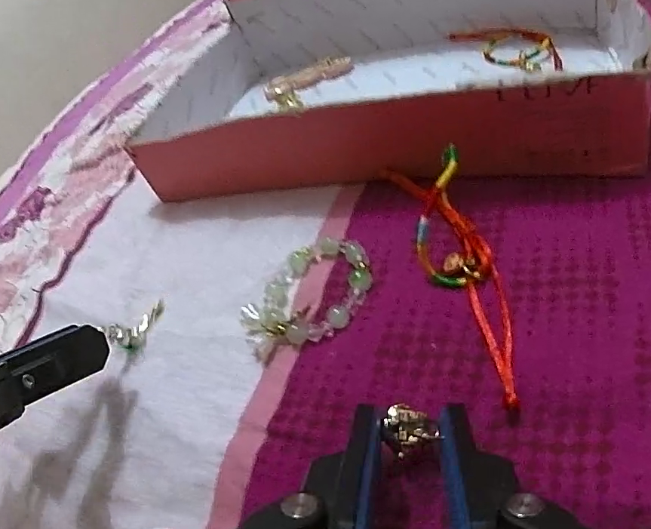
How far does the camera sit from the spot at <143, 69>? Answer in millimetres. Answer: That's 580 mm.
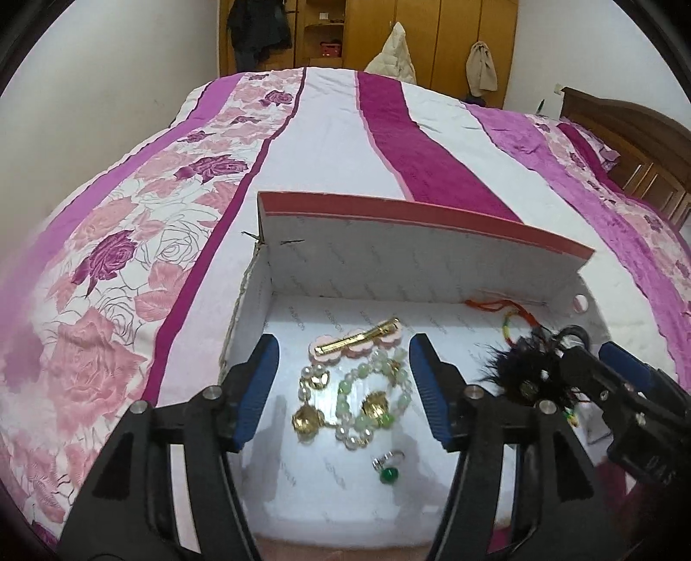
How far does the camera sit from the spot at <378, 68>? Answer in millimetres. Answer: That's 1672 mm.
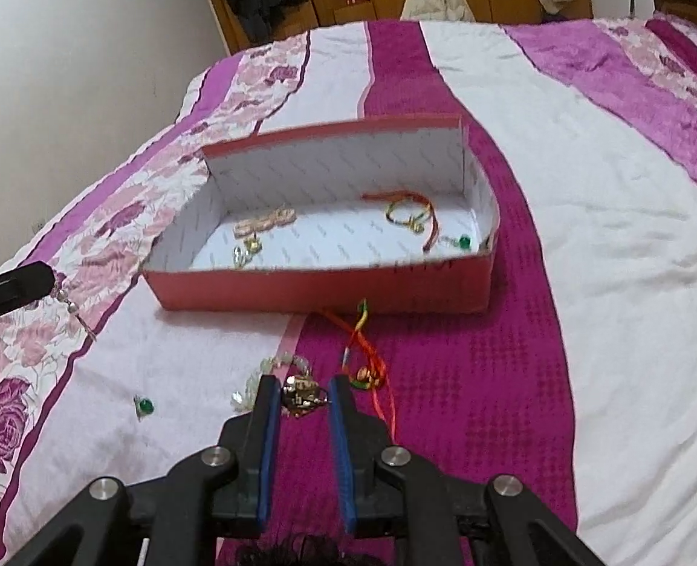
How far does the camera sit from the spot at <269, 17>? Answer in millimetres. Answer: That's 2422 mm.
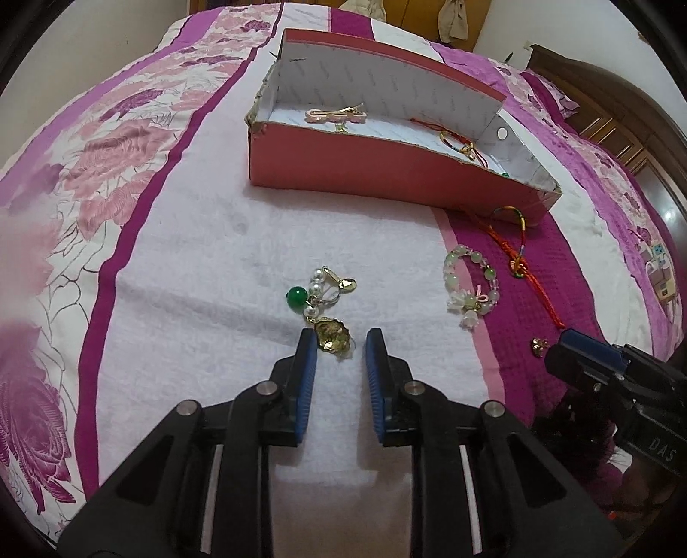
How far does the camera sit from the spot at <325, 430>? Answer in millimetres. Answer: That's 93 mm.
